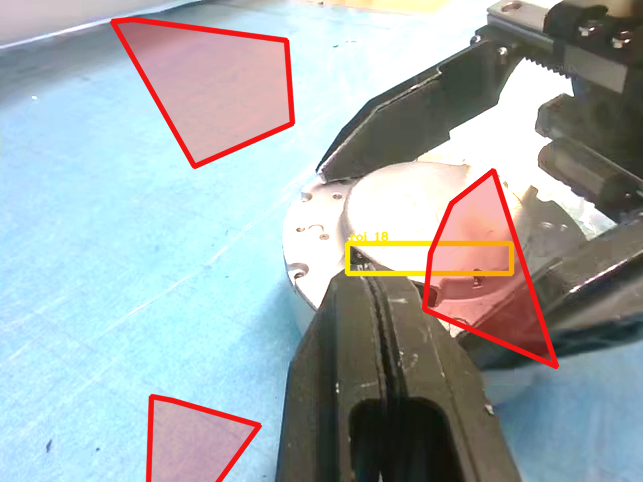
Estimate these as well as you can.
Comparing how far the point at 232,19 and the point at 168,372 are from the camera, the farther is the point at 232,19.
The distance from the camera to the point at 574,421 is 5 inches.
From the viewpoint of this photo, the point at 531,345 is 3 inches away.
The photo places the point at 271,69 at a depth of 13 inches.
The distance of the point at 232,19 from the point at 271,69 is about 7 inches.
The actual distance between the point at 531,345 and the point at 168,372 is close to 4 inches.
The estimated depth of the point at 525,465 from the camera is 4 inches.
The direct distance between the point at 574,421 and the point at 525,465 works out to 1 inch.
